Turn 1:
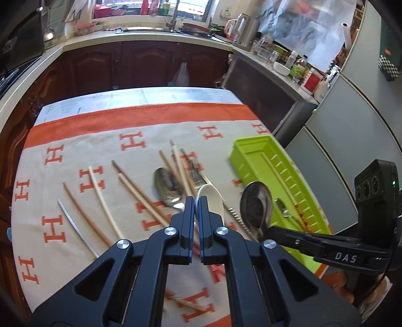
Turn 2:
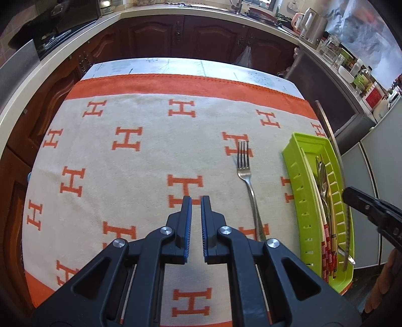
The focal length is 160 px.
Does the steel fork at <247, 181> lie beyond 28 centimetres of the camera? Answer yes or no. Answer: No
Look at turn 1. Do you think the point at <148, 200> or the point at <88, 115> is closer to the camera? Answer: The point at <148, 200>
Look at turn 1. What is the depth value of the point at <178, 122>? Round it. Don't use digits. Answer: Thirty-four centimetres
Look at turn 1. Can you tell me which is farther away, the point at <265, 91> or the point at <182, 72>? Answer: The point at <182, 72>
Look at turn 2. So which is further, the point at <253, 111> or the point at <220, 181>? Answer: The point at <253, 111>
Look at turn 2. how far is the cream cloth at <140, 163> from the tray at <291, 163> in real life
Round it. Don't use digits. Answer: Twenty-three centimetres
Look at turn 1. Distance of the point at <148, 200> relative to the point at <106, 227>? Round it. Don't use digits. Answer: Eight centimetres
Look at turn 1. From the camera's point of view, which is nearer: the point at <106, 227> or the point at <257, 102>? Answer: The point at <106, 227>
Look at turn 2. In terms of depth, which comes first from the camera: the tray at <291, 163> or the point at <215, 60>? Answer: The tray at <291, 163>
